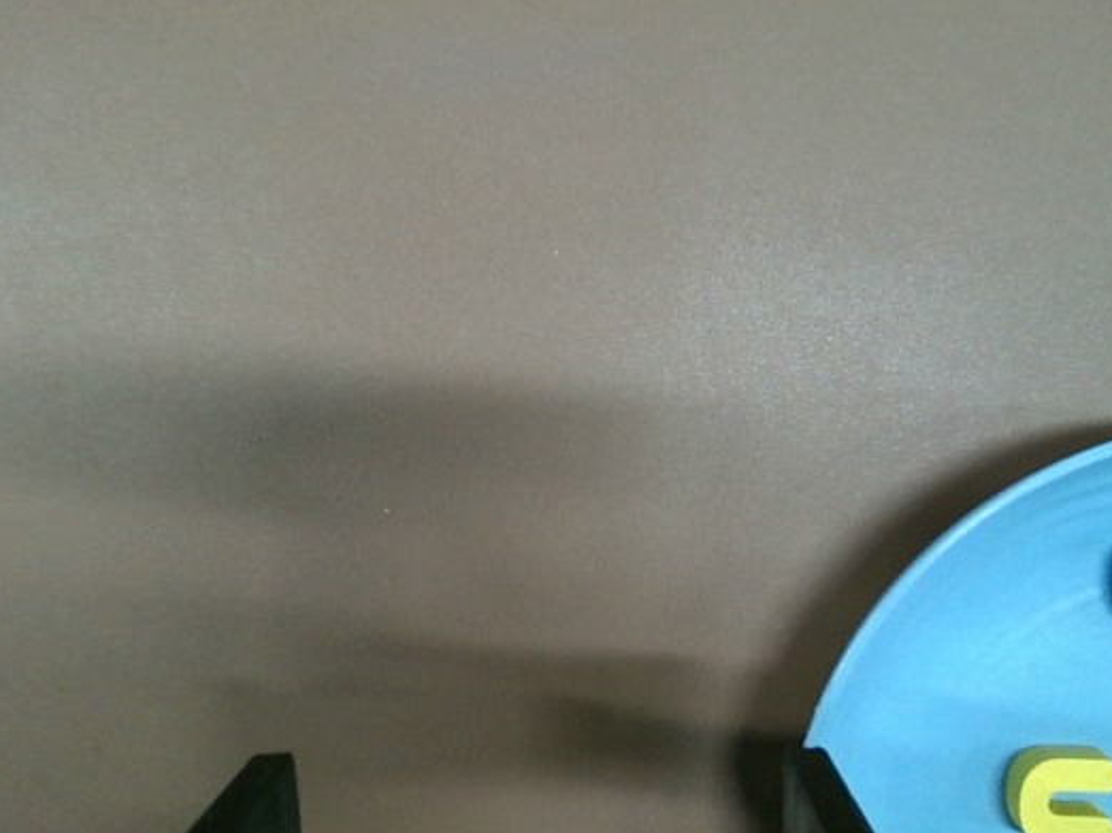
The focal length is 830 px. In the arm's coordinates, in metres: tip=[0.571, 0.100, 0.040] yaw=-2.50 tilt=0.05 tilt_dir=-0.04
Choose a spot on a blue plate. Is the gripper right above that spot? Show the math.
Blue plate: at (934, 674)
Where the gripper would land: (559, 685)
Offset right in the image ~ 0.091 m
Offset up in the image ~ 0.005 m
Image right, in the arm's axes = (cos(yaw), sin(yaw)) = (cos(-2.50), sin(-2.50)) = (-0.801, -0.598)
Image up, in the arm's axes = (-sin(yaw), cos(yaw)) = (0.598, -0.801)
Move = offset right * image right + offset up * image up = 0.091 * (-0.801, -0.598) + 0.005 * (0.598, -0.801) = (-0.070, -0.058) m
Target = tip + move = (0.571, 0.100) + (-0.070, -0.058) = (0.501, 0.042) m
Length of the move = sqrt((-0.070)**2 + (-0.058)**2) = 0.091 m
Lined up (within 0.02 m)? 0.091 >= 0.02, so no
